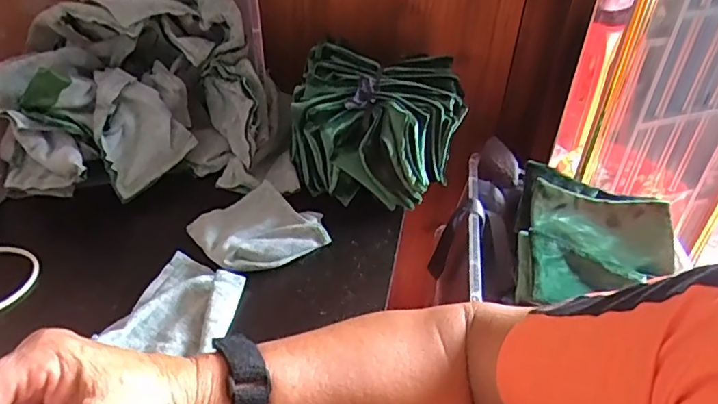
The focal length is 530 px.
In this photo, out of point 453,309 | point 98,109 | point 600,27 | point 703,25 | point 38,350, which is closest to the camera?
point 38,350

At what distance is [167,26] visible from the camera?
1.848 feet

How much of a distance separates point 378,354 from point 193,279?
0.200 m

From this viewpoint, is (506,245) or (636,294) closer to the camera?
(636,294)

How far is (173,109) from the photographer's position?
0.598m

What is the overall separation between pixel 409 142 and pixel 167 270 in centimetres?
26.1

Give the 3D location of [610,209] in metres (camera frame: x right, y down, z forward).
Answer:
(0.297, 0.009, 0.632)

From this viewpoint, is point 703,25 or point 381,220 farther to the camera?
point 703,25

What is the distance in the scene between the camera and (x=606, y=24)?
167.7 centimetres

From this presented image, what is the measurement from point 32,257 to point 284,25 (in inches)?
15.60

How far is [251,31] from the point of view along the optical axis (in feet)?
1.921

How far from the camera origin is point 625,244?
60.3cm

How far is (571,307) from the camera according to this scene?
1.063ft

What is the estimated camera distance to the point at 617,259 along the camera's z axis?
0.588 m

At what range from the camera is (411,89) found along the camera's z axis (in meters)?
0.584

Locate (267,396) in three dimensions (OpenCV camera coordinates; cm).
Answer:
(-5.4, 11.3, 31.3)

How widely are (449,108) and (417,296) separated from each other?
523 millimetres

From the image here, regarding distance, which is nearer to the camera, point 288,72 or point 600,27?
point 288,72

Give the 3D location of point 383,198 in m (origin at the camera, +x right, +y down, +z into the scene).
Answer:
(0.026, -0.004, 0.567)

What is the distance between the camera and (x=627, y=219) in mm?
629

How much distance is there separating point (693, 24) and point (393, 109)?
427 millimetres

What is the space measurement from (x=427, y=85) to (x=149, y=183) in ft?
1.046

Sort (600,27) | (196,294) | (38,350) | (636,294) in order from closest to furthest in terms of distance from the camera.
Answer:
(38,350) < (636,294) < (196,294) < (600,27)
